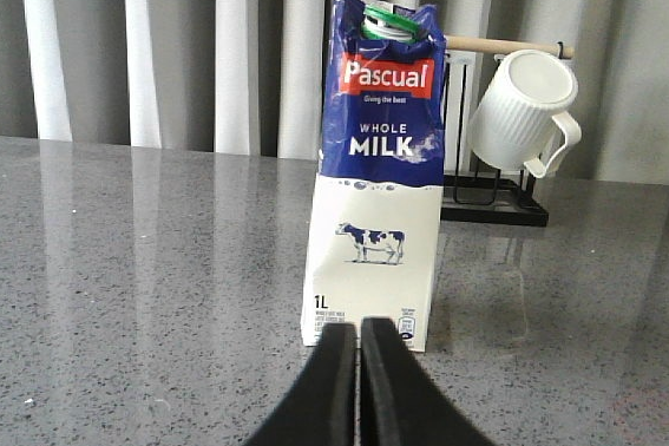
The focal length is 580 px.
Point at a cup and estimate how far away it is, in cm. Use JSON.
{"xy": [520, 112], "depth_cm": 52.6}
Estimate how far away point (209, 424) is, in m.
0.277
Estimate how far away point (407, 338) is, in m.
0.344
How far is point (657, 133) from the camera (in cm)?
77.6
